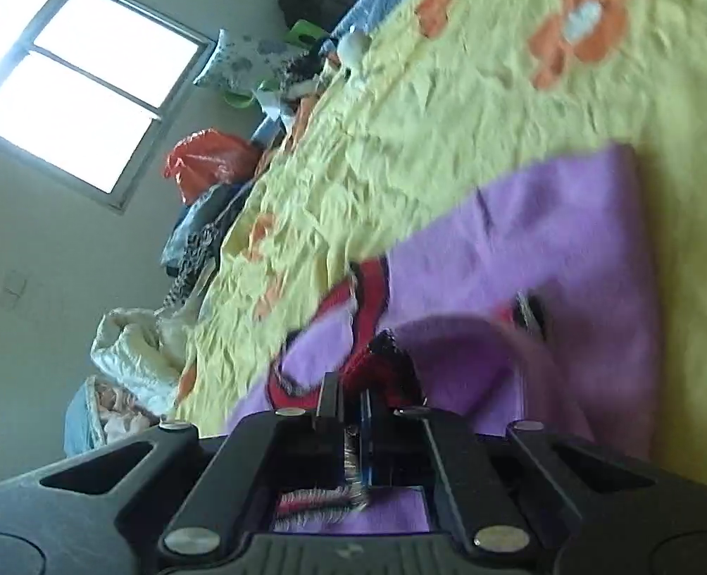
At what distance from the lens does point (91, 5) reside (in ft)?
7.694

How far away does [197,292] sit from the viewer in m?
0.988

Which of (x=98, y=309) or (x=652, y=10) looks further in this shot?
(x=98, y=309)

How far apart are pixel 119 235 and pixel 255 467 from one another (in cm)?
244.6

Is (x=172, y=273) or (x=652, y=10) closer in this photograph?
(x=652, y=10)

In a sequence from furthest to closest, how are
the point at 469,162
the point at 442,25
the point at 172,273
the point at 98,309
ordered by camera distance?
the point at 98,309 > the point at 172,273 > the point at 442,25 > the point at 469,162

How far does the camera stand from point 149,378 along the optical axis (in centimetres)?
94.8

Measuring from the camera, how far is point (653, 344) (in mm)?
150

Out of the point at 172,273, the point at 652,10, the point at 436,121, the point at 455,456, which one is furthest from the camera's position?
the point at 172,273

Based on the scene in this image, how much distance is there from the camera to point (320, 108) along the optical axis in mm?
832

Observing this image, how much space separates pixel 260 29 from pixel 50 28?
120.8 centimetres

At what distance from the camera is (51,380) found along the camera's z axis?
2017 millimetres

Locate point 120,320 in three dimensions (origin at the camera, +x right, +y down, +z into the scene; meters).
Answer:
(-0.496, 0.073, 1.046)

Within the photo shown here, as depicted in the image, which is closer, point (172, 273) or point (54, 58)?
point (172, 273)

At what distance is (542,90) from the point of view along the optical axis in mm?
274

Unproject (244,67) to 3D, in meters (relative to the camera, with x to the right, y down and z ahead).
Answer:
(-0.543, -1.089, 2.431)

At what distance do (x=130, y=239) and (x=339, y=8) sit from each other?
5.229 ft

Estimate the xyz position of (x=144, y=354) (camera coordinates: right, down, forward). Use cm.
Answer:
(-39.4, 12.9, 93.6)

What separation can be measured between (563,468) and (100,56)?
2.922 m

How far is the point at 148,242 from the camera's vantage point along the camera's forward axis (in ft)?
7.602

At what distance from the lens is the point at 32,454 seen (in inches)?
75.50

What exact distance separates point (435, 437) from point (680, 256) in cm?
12.4

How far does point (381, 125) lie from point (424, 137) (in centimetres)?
13.5
